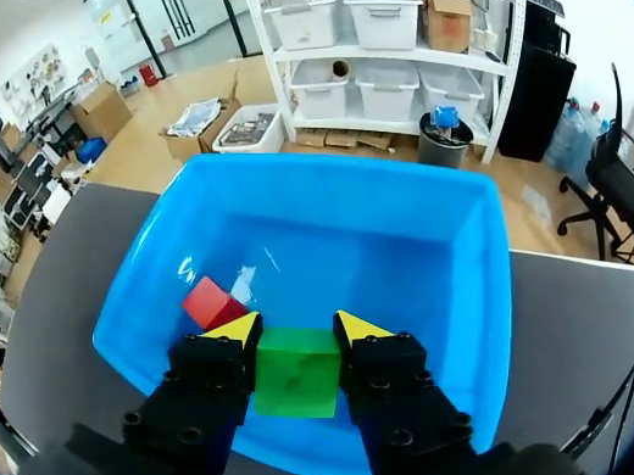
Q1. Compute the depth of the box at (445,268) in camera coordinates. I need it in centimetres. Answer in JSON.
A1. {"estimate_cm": 17.2}

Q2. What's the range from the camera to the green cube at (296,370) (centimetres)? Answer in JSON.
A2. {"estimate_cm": 9.2}

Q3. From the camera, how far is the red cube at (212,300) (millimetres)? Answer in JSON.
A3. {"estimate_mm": 158}

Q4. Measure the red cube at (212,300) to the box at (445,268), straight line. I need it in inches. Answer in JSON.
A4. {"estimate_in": 6.5}

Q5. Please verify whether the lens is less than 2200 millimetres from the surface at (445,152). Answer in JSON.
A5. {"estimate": true}

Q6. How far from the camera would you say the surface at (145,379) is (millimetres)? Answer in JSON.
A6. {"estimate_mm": 97}

